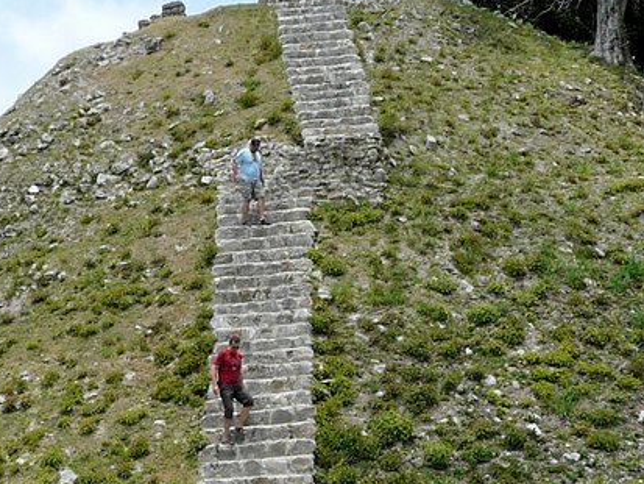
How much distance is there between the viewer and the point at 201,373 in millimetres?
20692

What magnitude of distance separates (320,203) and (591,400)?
906 cm

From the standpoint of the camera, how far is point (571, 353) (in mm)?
20297

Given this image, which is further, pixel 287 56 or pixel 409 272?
pixel 287 56

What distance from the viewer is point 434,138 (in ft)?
92.7

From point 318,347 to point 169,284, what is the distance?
4641 millimetres

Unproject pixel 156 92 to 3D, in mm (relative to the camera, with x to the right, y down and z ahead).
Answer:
(-5110, -4565, 32254)

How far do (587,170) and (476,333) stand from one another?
7968mm

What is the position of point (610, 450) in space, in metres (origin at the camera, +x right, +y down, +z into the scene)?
(4.77, 3.48, 17.76)

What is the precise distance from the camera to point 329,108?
96.7ft

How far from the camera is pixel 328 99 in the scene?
2990cm

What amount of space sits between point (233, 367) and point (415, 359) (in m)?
3.94

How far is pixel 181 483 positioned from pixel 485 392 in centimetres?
579

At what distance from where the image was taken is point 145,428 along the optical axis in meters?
19.4

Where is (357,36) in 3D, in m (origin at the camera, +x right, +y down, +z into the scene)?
(1.06, -6.38, 33.54)

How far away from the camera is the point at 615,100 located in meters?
31.7

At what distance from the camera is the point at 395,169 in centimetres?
2685

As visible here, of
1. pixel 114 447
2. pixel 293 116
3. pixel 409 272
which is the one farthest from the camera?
pixel 293 116

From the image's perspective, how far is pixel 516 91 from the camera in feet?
103

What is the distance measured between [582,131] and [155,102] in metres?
12.3

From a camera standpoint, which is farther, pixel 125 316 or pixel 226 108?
pixel 226 108

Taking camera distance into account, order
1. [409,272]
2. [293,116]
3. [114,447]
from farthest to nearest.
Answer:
[293,116], [409,272], [114,447]

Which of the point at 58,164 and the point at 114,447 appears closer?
the point at 114,447
